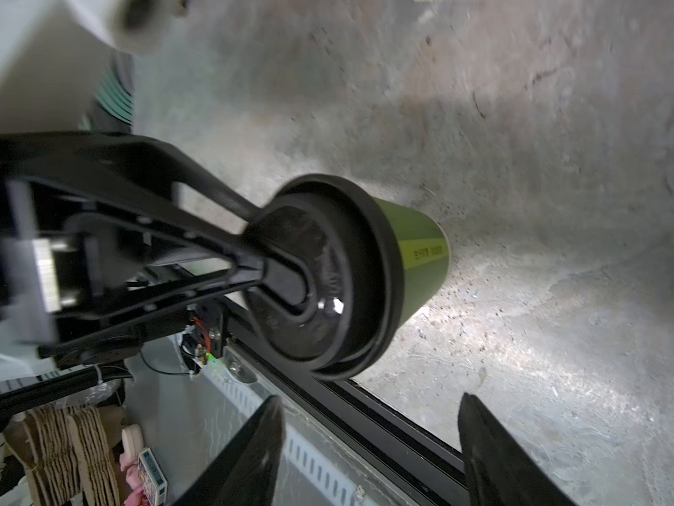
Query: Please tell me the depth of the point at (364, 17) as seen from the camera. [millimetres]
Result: 230 millimetres
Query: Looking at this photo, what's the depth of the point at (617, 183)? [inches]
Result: 5.3 inches
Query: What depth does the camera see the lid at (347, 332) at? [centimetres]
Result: 10.6 centimetres
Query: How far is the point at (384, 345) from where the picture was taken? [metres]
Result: 0.113 metres
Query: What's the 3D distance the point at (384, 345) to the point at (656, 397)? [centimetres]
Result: 15.2 centimetres
